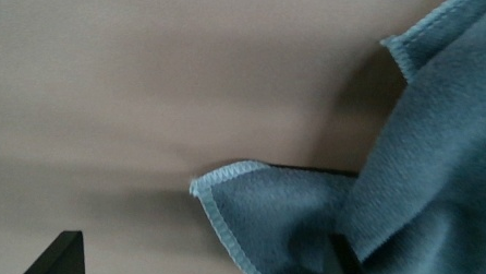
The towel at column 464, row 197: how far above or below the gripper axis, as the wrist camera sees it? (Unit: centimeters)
1.0cm up
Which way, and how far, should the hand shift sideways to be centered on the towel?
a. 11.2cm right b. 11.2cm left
a
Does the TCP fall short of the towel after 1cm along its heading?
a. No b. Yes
b
